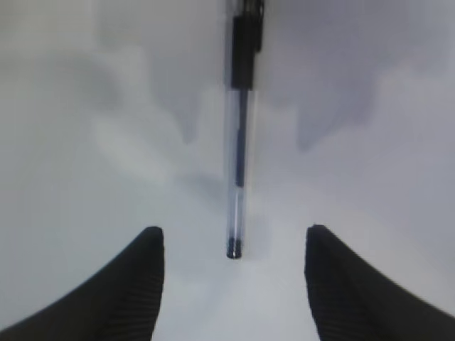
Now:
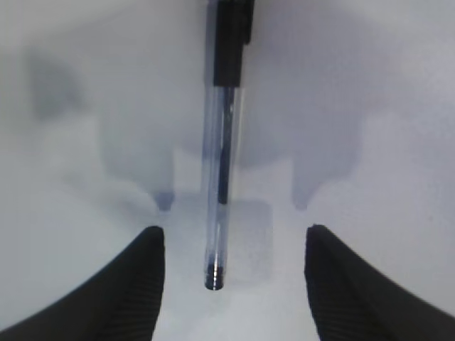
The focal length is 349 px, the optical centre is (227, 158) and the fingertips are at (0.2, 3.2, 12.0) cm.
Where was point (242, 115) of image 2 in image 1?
[256, 114]
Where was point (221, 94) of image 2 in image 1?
[237, 96]
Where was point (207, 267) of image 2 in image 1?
[228, 240]
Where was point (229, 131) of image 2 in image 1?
[244, 124]
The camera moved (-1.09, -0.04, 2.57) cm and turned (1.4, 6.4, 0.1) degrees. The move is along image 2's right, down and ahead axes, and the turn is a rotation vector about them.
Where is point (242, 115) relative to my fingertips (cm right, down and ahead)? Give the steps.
In image 1: (256, 114)
Lens distortion: small
With the camera's turn undone = (256, 114) rotated by (-1.4, -6.4, -0.1) degrees = (217, 123)
Shift in x = 217 - 242 = -25 px
Pixels from centre = 217 - 227 = -10 px
Depth = (focal length * move right - pixels from centre * move ahead) / shift = (349 * (-1.09) - (-10) * 2.57) / (-25) = (-380.41 - (-25.7)) / (-25) = -354.71 / (-25) = 14.2 cm
Right of the camera = (x - centre x) * depth / focal length = (242 - 227) * 14.2 / 349 = 0.6 cm
Down from the camera = (y - centre y) * depth / focal length = (115 - 158) * 14.2 / 349 = -1.7 cm
From the fingertips = (right, down, depth) - fingertips = (0.6, -1.7, 14.2) - (0.2, 3.2, 12.0) = (0.4, -4.9, 2.2) cm
Is that point where the fingertips would close? no
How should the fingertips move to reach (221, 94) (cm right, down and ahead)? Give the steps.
In image 1: (237, 96)
Lens distortion: small
With the camera's turn undone = (237, 96) rotated by (-1.4, -6.4, -0.1) degrees = (198, 105)
Shift in x = 198 - 221 = -23 px
Pixels from centre = 198 - 227 = -29 px
Depth = (focal length * move right - pixels from centre * move ahead) / shift = (349 * (-1.09) - (-29) * 2.57) / (-23) = (-380.41 - (-74.53)) / (-23) = -305.88 / (-23) = 13.3 cm
Right of the camera = (x - centre x) * depth / focal length = (221 - 227) * 13.3 / 349 = -0.2 cm
Down from the camera = (y - centre y) * depth / focal length = (94 - 158) * 13.3 / 349 = -2.4 cm
From the fingertips = (right, down, depth) - fingertips = (-0.2, -2.4, 13.3) - (0.2, 3.2, 12.0) = (-0.4, -5.6, 1.3) cm
Is that point where the fingertips would close? no
